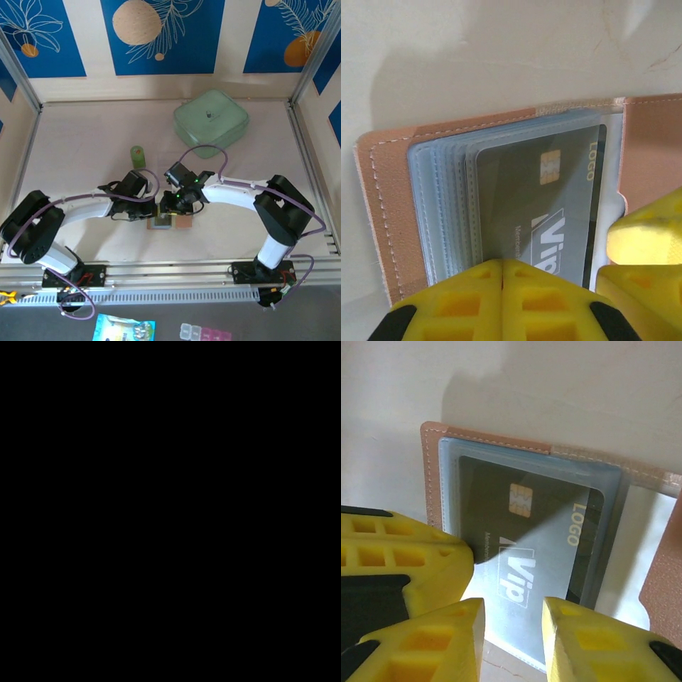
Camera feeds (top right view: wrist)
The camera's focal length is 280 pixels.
In its own frame, the gripper should go toward the tan card holder seen at (384,184) by 33 mm left and 35 mm up.
Pointing the fingers straight at the credit cards seen at (534,206) calls for a shift of 10 mm right and 21 mm up.
